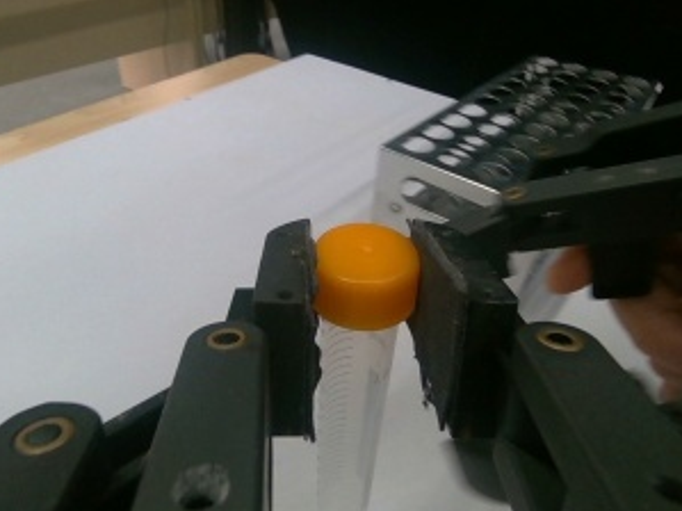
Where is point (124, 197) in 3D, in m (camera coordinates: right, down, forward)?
(-0.162, -0.043, 0.360)

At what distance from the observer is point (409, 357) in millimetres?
268

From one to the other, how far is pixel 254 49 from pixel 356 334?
158.0 cm

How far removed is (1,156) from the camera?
0.428 meters

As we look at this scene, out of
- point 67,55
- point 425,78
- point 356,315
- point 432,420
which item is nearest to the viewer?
point 356,315

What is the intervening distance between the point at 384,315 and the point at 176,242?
0.256 metres

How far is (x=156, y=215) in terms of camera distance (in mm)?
347

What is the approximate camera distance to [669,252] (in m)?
0.167

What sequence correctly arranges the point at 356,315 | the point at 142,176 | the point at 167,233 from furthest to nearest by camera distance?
the point at 142,176, the point at 167,233, the point at 356,315

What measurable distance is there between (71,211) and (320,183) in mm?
185

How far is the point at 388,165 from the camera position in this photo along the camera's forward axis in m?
0.296

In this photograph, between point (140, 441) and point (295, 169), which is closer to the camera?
point (140, 441)

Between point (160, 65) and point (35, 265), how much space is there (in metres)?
1.673

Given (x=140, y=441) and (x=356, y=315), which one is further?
(x=356, y=315)

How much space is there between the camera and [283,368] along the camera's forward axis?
3.09 inches

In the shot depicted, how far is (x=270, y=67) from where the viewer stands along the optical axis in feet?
2.097

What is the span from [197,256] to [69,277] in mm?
78

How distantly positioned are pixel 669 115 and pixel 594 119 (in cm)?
20.5

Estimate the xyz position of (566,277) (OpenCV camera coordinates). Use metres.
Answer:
(0.082, 0.008, 0.185)

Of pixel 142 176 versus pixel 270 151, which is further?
pixel 270 151

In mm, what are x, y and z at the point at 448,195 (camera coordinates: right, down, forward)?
(60, -34, 284)

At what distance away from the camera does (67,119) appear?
0.491m

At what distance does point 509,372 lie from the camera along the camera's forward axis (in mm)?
76
